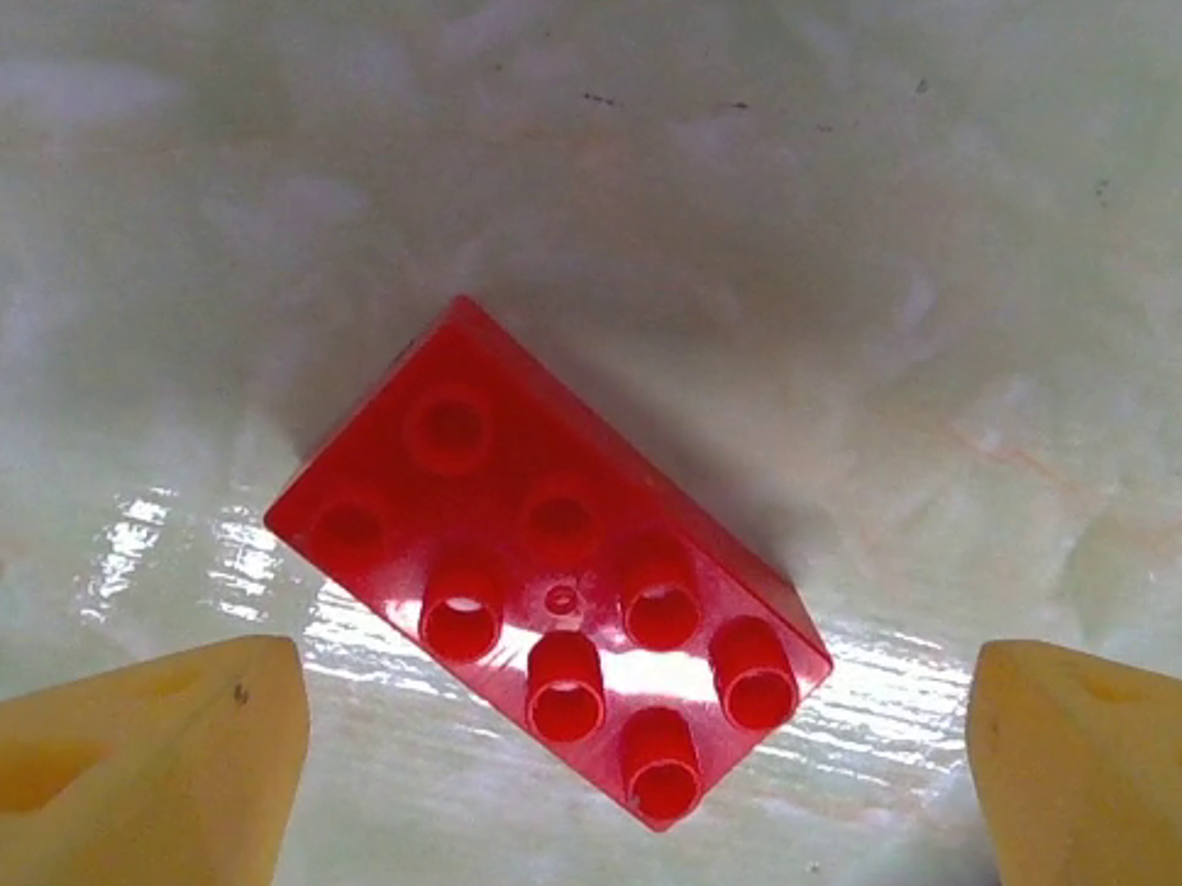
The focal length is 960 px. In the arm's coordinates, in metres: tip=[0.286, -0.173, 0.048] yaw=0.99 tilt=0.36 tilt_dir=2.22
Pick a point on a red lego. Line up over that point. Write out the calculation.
Red lego: pixel (550, 562)
Where the gripper would land: (620, 565)
Offset right in the picture ≈ -0.008 m
Offset up in the picture ≈ 0.001 m
Picture right, in the arm's axes = (cos(yaw), sin(yaw)) = (cos(0.99), sin(0.99)) = (0.549, 0.836)
Picture up, in the arm's axes = (-sin(yaw), cos(yaw)) = (-0.836, 0.549)
Move = offset right × picture right + offset up × picture up = -0.008 × (0.549, 0.836) + 0.001 × (-0.836, 0.549) = (-0.005, -0.006) m
Target = tip + move = (0.286, -0.173) + (-0.005, -0.006) = (0.281, -0.179) m
Length of the move = √((-0.005)² + (-0.006)²) = 0.008 m
Lined up before moving (within 0.02 m)? 0.008 < 0.02, so yes
